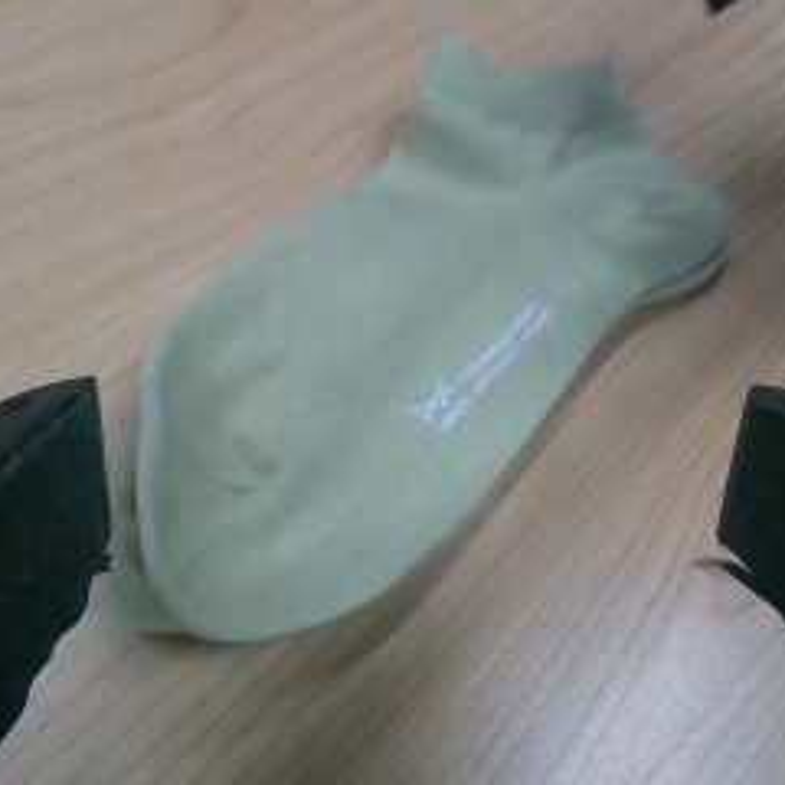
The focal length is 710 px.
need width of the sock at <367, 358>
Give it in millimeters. 77 mm
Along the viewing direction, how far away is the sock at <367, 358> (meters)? 0.170 m
